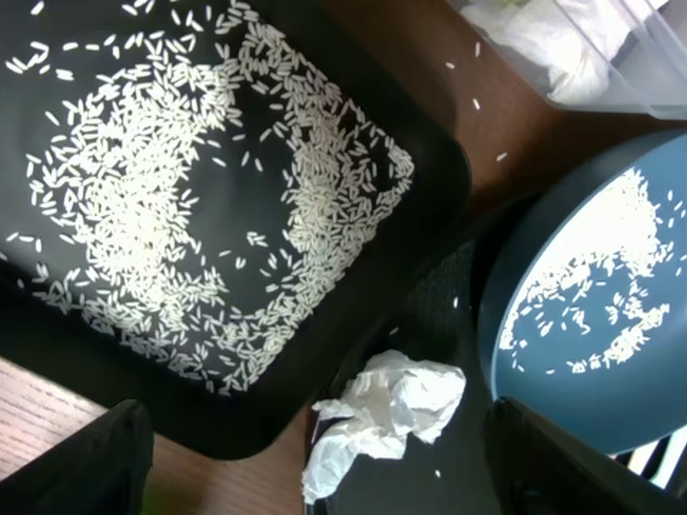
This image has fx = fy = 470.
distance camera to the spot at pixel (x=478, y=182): 27 cm
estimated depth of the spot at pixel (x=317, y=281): 25 cm
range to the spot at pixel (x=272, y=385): 25 cm
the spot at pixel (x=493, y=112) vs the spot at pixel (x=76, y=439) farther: The spot at pixel (x=493, y=112)
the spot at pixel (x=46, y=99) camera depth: 19 cm
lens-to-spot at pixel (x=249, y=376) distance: 25 cm
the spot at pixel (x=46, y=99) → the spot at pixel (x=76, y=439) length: 17 cm
